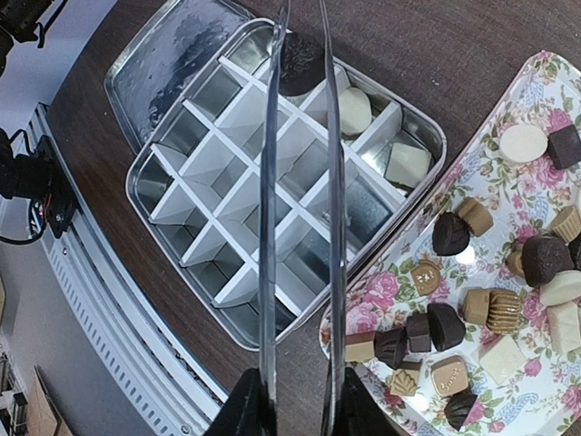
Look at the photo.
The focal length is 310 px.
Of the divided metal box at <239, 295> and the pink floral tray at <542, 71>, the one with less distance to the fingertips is the divided metal box.
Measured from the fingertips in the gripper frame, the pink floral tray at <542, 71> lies 19.7 cm right, 12.4 cm up and 14.3 cm forward.
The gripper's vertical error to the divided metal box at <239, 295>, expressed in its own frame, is 5.0 cm down.
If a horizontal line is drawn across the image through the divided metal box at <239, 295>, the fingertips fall below it.
